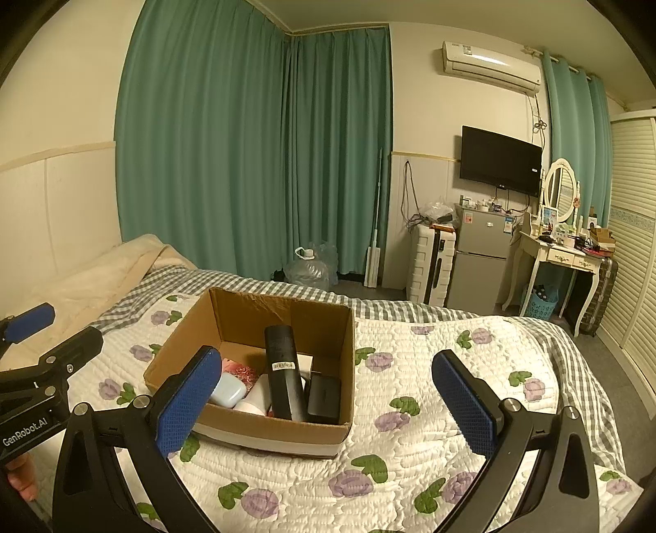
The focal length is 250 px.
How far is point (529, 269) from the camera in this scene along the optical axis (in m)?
1.572

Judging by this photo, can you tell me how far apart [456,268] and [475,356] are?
1.383 meters

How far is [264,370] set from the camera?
35.2cm

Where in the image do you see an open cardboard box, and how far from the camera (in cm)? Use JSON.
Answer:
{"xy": [242, 315], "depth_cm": 36.5}

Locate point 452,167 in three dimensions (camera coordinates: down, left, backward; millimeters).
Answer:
(-838, -973, -1677)

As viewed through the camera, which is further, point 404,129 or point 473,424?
point 404,129

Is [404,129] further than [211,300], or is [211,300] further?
[404,129]

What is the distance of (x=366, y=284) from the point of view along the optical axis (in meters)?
2.233

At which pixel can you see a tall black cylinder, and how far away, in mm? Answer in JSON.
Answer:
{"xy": [282, 375], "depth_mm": 284}

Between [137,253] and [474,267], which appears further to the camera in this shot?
[474,267]

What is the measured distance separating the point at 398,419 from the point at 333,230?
202.6cm

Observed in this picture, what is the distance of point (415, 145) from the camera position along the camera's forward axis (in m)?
1.736

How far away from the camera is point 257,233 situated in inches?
72.53

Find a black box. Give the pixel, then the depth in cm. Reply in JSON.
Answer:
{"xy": [324, 398], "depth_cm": 28.8}

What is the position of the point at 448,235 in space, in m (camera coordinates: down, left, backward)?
(-0.259, -0.781, -1.490)

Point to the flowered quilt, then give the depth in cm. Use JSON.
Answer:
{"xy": [410, 369], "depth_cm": 35.7}

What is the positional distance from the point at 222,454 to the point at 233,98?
177.0 cm

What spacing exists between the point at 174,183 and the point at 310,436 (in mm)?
1298

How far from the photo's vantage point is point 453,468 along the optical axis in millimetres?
189

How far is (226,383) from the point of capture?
29.3 centimetres

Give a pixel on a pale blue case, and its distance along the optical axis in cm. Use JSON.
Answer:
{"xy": [227, 390], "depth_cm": 28.5}

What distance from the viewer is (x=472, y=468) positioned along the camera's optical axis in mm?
172
